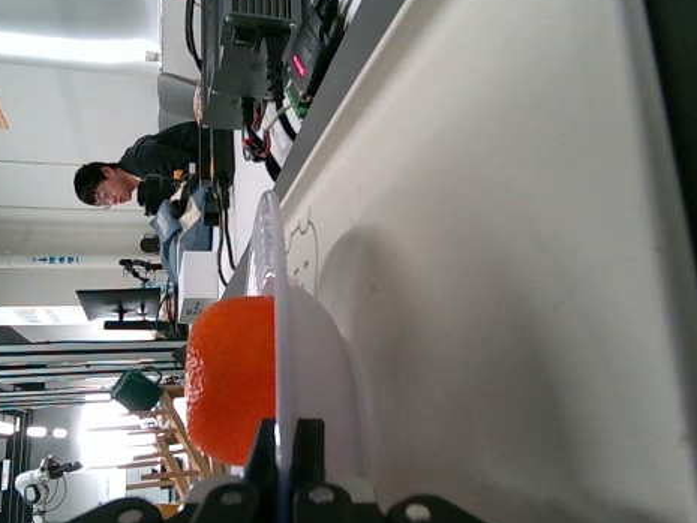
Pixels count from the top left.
- Tell me how far into the scene the spot at pixel (598,424) sits, measured from the camera.
- 0.121 meters
- the camera and the spot at pixel (480,209) more than 0.09 meters apart?
- yes
- In terms of depth, which comes first from the camera: the spot at pixel (561,170) or the spot at pixel (441,417)?
- the spot at pixel (561,170)
- Along the viewing direction, how far away is the spot at pixel (279,447)?
- 0.140 meters
- how far away is the spot at pixel (565,29) from the camera in this shot
- 0.132 meters
- How far is the spot at pixel (448,17) from where the picture was taken?
- 0.185 meters
